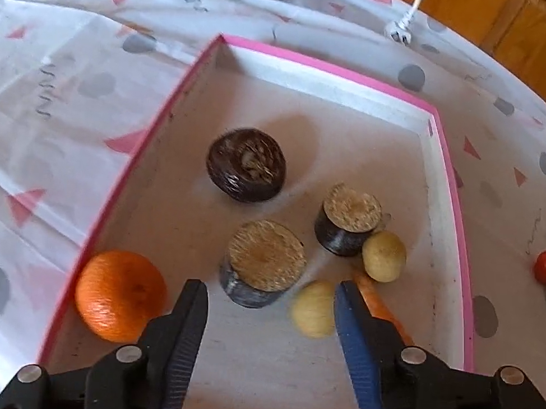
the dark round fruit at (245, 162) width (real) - 4.2 centimetres
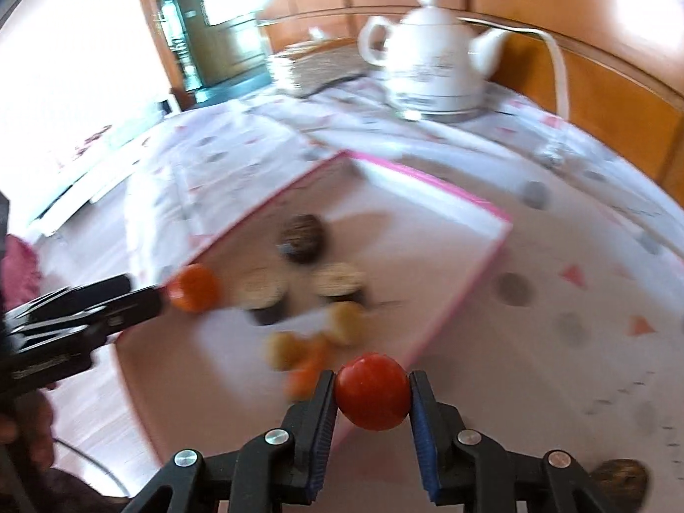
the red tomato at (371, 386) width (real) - 2.7 centimetres
